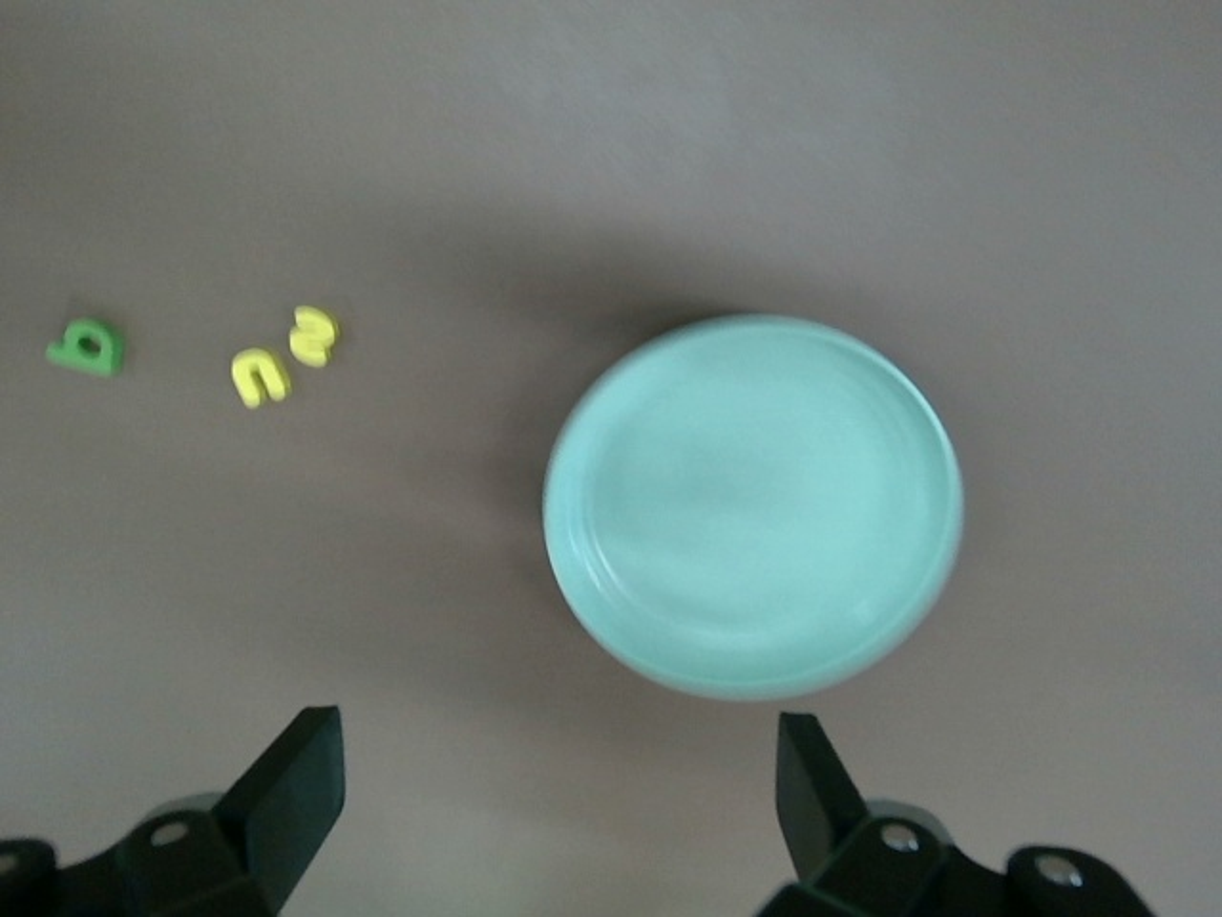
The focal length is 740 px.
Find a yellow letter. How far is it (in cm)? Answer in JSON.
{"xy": [260, 377], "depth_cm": 36.8}
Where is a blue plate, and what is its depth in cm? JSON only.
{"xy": [753, 495], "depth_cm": 37.4}
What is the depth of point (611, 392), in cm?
34.1
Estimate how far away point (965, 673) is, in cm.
41.0
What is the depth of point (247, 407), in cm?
37.5
